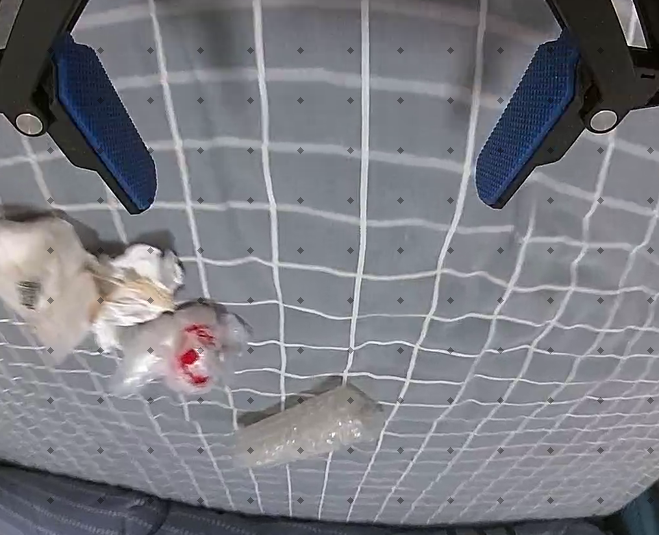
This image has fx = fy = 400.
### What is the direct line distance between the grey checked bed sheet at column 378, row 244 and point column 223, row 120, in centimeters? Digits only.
10.4

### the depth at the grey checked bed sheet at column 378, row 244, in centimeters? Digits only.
21.7

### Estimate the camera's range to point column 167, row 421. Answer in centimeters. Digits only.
38.6

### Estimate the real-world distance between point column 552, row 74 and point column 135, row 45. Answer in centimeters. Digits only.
17.4

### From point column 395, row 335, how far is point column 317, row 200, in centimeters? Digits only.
11.5

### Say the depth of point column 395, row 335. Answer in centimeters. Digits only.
26.8

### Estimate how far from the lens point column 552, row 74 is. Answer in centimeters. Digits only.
6.8

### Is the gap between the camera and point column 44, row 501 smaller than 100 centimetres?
yes

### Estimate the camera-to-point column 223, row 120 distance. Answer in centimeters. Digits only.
18.2

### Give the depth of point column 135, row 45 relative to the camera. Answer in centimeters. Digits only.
15.2

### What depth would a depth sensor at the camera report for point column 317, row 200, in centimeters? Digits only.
20.5

